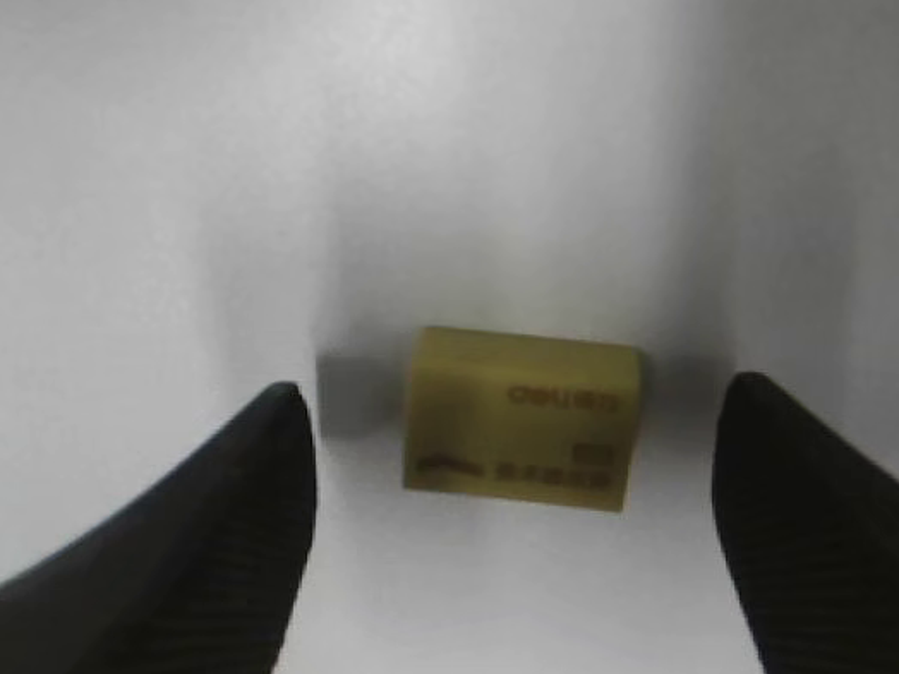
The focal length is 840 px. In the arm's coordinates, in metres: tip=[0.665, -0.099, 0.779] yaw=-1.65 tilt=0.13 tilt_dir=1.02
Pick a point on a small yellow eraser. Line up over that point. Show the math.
Small yellow eraser: pixel (524, 417)
Where the gripper would land: (517, 445)
Error right in the image ~ 0.001 m
Error up in the image ~ 0.008 m
Image right, in the arm's axes = (cos(yaw), sin(yaw)) = (cos(-1.65), sin(-1.65)) = (-0.079, -0.997)
Image up, in the arm's axes = (-sin(yaw), cos(yaw)) = (0.997, -0.079)
Move = error right * image right + error up * image up = 0.001 * (-0.079, -0.997) + 0.008 * (0.997, -0.079) = (0.008, -0.002) m
New position = tip + move = (0.665, -0.099) + (0.008, -0.002) = (0.673, -0.101) m
Distance to move = sqrt(0.008**2 + (-0.002)**2) = 0.008 m
Already lined up (within 0.02 m)? 0.008 < 0.02, so yes
